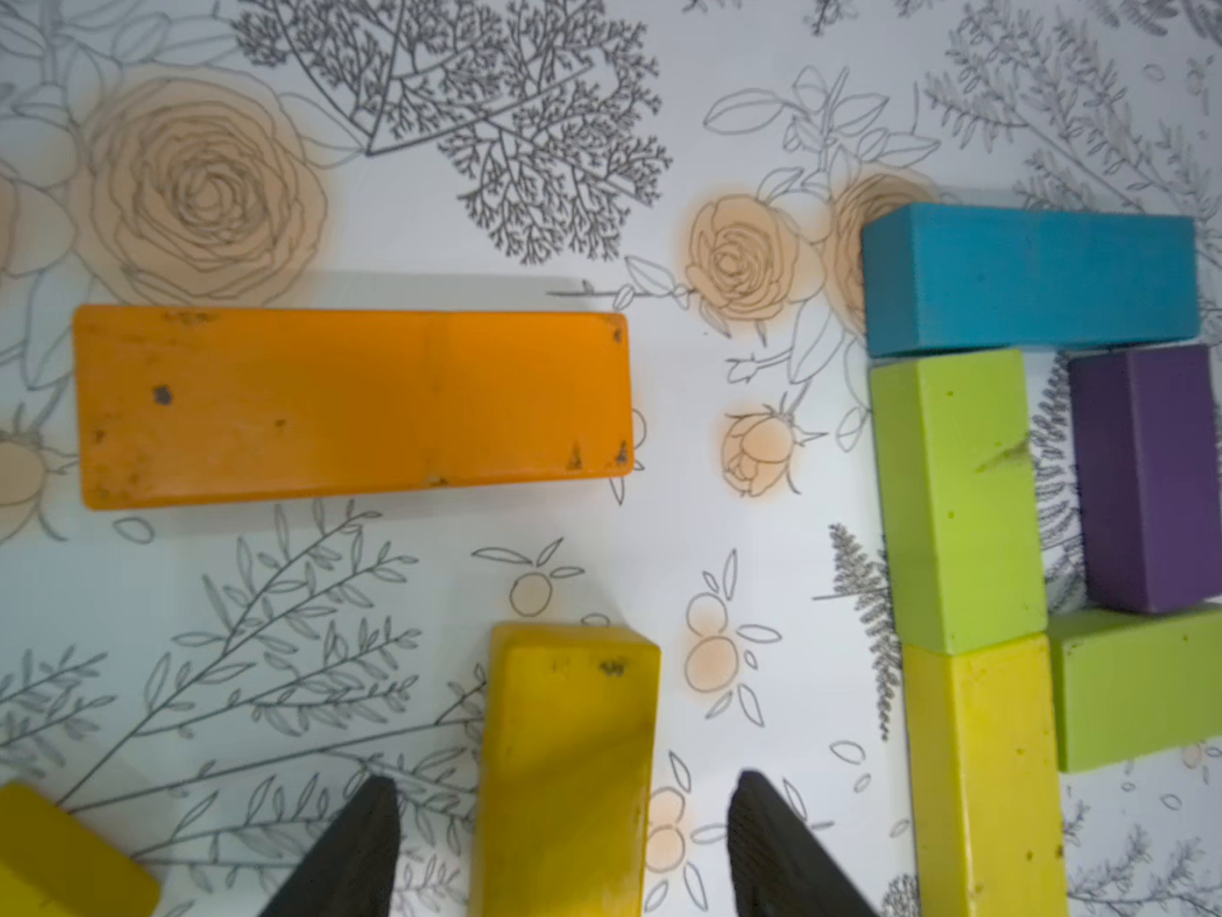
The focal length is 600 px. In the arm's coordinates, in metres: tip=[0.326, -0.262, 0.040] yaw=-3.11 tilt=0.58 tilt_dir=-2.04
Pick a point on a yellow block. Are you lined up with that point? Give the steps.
Yellow block: at (565, 735)
Going straight down, the gripper lands at: (538, 775)
Error right in the picture ≈ 0.004 m
Error up in the picture ≈ 0.006 m
Picture right, in the arm's axes = (cos(yaw), sin(yaw)) = (cos(-3.11), sin(-3.11)) = (-1.000, -0.032)
Picture up, in the arm's axes = (-sin(yaw), cos(yaw)) = (0.032, -1.000)
Move = error right × picture right + error up × picture up = 0.004 × (-1.000, -0.032) + 0.006 × (0.032, -1.000) = (-0.004, -0.006) m
Target = tip + move = (0.326, -0.262) + (-0.004, -0.006) = (0.322, -0.268) m
Distance to move = √((-0.004)² + (-0.006)²) = 0.007 m
Lined up (within 0.02 m)? 0.007 < 0.02, so yes
